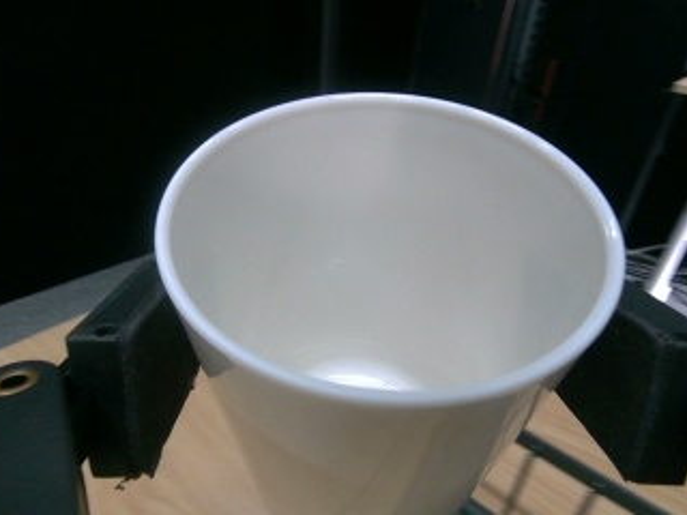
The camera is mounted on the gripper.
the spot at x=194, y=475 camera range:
30 cm
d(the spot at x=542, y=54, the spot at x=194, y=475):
194 cm
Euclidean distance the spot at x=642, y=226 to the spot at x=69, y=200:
199 cm
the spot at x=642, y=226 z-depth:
189 cm
